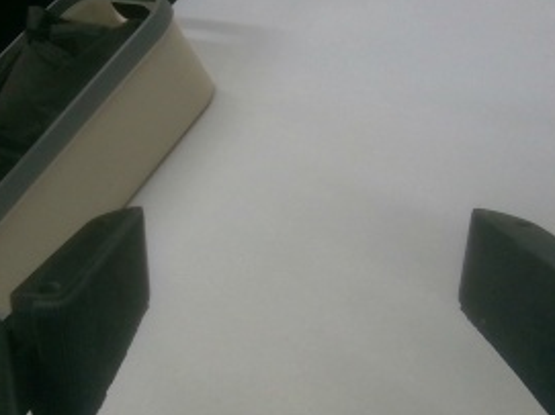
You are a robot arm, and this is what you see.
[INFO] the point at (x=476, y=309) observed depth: 3.8 inches
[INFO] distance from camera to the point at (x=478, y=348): 7.7 inches
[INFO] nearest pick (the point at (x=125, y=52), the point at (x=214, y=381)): the point at (x=214, y=381)
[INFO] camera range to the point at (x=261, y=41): 15.5 inches
